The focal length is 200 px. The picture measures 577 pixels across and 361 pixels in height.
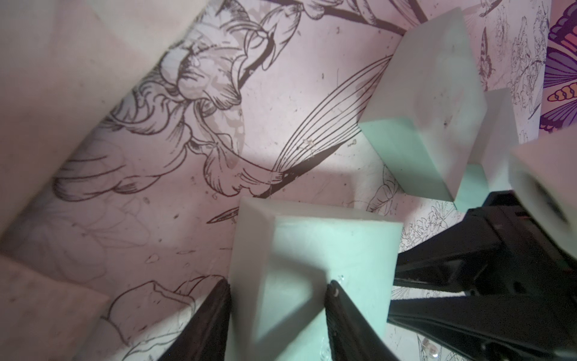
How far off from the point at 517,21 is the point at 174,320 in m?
0.54

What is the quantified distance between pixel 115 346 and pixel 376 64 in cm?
21.1

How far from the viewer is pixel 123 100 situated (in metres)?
0.08

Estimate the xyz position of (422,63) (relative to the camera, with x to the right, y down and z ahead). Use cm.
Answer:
(9.1, -6.7, 12.7)

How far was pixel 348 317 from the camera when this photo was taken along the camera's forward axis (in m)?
0.07

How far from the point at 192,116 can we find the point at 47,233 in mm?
64

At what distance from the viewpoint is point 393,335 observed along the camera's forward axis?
0.20 metres

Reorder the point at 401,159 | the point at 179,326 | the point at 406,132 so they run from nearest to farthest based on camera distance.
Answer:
the point at 179,326 < the point at 406,132 < the point at 401,159

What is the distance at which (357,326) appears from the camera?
0.218 feet

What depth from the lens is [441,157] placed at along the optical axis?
0.450 ft

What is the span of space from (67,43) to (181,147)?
0.145 ft

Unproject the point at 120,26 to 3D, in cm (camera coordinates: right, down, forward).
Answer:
(-5.4, -4.8, 6.9)

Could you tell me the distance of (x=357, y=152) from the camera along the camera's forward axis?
0.15m

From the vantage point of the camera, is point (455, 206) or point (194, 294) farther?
point (455, 206)

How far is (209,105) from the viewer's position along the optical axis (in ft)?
0.31

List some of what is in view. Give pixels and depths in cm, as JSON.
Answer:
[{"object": "pale mint block", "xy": [421, 125], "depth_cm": 12.2}]

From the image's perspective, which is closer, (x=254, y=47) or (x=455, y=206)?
(x=254, y=47)

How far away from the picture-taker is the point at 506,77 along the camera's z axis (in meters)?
0.30
